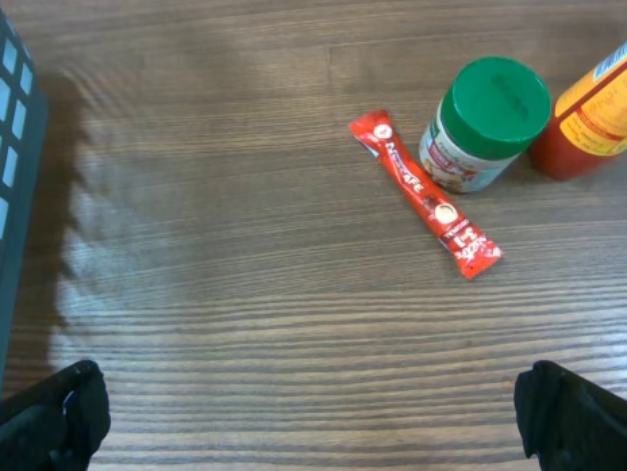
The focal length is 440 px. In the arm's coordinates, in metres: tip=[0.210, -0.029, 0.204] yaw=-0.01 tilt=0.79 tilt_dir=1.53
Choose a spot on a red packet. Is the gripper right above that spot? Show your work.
Red packet: pixel (474, 252)
Going straight down, the gripper lands at: (305, 381)
Gap right in the image ≈ 0.123 m
Gap up in the image ≈ 0.091 m
Image right, in the arm's axes = (cos(yaw), sin(yaw)) = (cos(-0.01), sin(-0.01)) = (1.000, -0.010)
Image up, in the arm's axes = (-sin(yaw), cos(yaw)) = (0.010, 1.000)
Move = gap right · image right + gap up · image up = 0.123 · (1.000, -0.010) + 0.091 · (0.010, 1.000) = (0.124, 0.090) m
New position = tip + move = (0.210, -0.029) + (0.124, 0.090) = (0.334, 0.061) m
Length of the move = √(0.124² + 0.090²) = 0.153 m
Lined up (within 0.02 m)? 0.153 ≥ 0.02, so no
